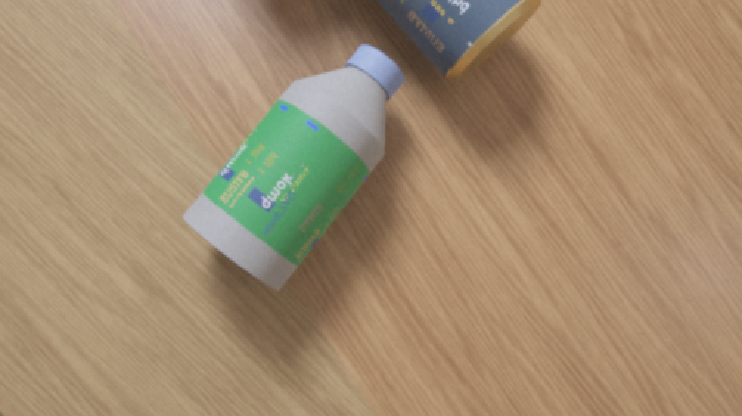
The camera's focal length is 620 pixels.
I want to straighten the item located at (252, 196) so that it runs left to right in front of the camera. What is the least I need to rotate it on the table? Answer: about 53°
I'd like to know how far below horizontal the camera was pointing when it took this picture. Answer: about 83°
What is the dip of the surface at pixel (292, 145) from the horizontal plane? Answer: about 9°
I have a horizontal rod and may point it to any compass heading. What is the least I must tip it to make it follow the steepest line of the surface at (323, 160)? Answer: about 21°
